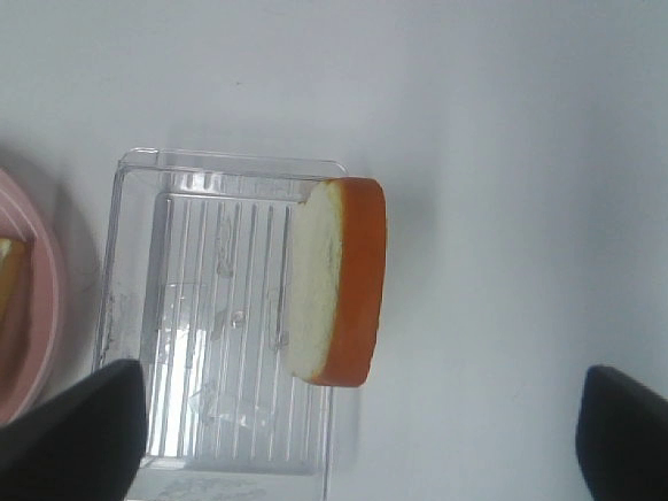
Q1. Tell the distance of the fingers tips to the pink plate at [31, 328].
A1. That's about 31.5 centimeters.

